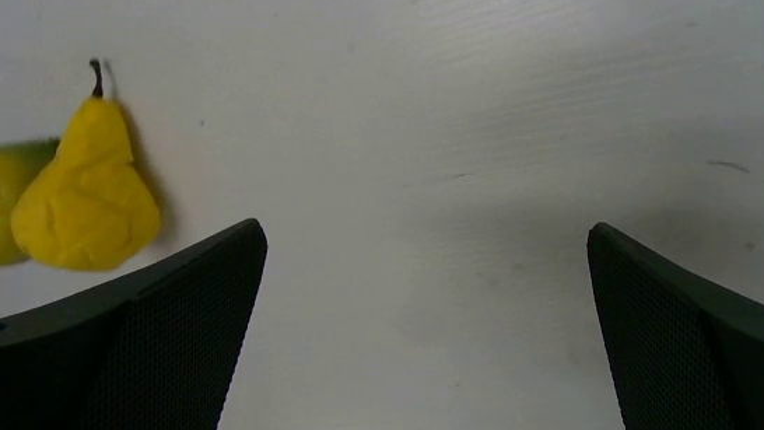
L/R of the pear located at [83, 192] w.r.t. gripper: left
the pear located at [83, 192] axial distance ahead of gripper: 75 millimetres
